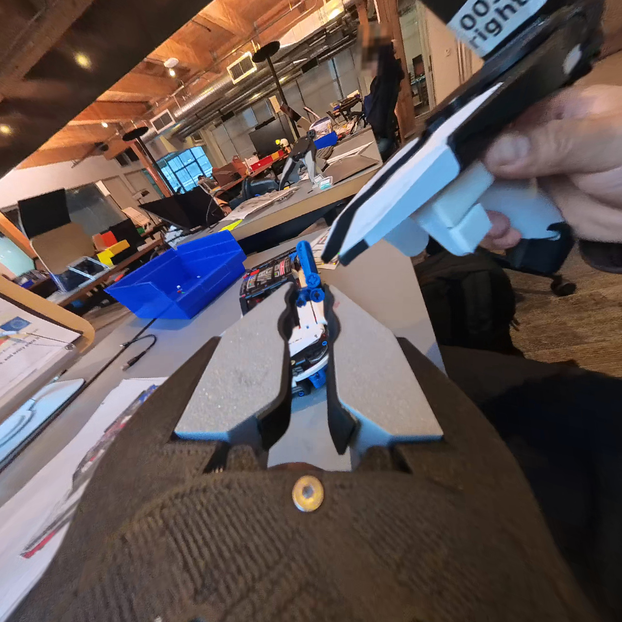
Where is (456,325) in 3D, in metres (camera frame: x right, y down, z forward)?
(0.408, 0.040, 0.729)

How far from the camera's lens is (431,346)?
0.233 m

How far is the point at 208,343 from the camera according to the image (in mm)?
92

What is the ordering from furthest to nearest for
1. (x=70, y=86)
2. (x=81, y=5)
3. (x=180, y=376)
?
(x=70, y=86), (x=81, y=5), (x=180, y=376)

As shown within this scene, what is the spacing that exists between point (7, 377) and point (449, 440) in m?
0.585

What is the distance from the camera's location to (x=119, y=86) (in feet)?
16.227

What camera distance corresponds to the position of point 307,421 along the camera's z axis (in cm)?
22.4

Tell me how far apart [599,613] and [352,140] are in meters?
1.546

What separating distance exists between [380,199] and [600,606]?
0.919ft

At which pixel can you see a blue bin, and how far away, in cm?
(181, 282), 78.1 cm

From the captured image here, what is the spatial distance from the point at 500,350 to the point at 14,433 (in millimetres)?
1137

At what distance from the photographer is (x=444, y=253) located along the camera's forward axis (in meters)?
0.788

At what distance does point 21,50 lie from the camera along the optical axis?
10.819 feet

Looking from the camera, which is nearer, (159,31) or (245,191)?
(245,191)

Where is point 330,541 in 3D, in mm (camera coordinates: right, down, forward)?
(3, 39, 44)

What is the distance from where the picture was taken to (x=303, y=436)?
0.214m

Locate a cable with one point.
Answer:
(141, 354)

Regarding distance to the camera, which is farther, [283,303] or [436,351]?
[436,351]

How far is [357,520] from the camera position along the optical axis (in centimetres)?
4.6
